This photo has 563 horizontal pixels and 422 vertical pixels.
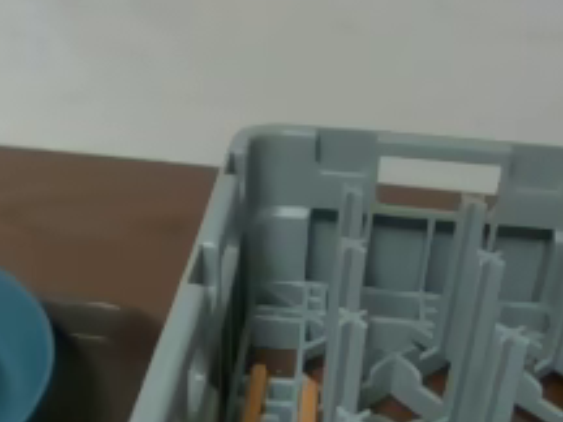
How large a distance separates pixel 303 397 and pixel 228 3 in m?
0.32

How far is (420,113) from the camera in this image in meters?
0.59

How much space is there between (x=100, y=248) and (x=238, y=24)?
0.18 m

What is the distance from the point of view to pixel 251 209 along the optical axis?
1.382 ft

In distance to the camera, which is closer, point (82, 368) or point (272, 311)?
point (82, 368)

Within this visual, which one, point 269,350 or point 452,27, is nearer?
point 269,350

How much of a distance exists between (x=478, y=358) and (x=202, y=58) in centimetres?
32.8

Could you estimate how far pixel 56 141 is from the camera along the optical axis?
63.4cm

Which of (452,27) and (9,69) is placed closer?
(452,27)

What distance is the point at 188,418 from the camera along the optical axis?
25.5 cm

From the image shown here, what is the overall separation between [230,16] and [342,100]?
95 mm

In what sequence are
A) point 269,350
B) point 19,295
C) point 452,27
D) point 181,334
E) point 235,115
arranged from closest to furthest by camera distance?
point 181,334, point 19,295, point 269,350, point 452,27, point 235,115

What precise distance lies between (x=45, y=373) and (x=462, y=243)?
200mm

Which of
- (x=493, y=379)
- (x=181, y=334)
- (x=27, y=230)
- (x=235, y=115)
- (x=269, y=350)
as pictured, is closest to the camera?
(x=181, y=334)

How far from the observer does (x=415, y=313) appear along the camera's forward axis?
43.1 cm

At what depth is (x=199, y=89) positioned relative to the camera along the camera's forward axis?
60.5cm

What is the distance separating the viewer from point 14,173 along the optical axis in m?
0.60

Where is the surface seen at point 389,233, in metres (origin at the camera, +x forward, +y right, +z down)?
(0.433, 0.054, 0.012)

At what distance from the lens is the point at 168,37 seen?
593mm

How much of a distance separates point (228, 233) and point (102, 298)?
139 mm

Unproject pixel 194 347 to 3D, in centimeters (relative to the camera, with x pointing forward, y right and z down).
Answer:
(26.0, -2.7, 4.3)

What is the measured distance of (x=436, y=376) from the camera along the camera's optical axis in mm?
404

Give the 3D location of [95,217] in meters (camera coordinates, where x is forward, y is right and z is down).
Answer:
(0.544, -0.121, 0.005)
